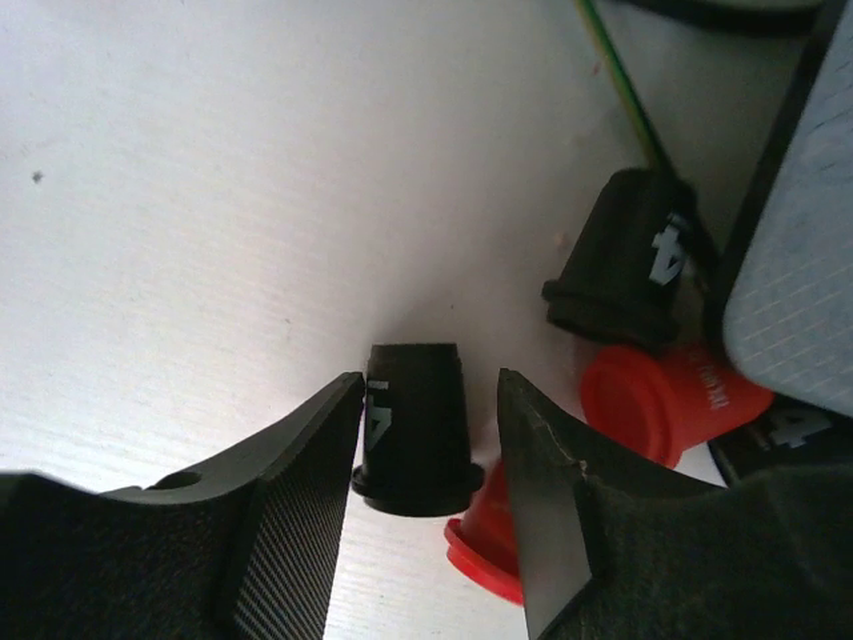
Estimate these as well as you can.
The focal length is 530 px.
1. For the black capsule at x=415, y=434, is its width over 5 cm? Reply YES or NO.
NO.
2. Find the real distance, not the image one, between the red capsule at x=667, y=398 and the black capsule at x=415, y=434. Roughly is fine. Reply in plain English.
approx 6 cm
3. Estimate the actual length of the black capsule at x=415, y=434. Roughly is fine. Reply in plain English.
About 4 cm, I think.
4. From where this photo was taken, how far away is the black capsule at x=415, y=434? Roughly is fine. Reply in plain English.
It's roughly 13 cm from the lens.
